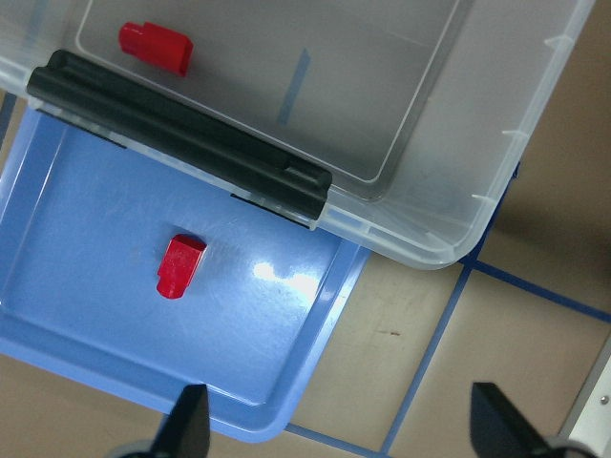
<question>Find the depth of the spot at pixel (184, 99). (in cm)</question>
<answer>Approx. 41 centimetres.</answer>
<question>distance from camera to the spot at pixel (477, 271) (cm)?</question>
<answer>Approx. 47 centimetres.</answer>
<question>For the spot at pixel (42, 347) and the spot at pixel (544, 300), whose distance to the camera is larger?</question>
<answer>The spot at pixel (544, 300).</answer>
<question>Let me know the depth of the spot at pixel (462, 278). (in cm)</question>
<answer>Approx. 47 centimetres.</answer>
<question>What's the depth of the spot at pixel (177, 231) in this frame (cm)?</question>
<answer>Approx. 43 centimetres.</answer>
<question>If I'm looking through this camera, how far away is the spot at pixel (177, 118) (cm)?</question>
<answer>Approx. 26 centimetres.</answer>
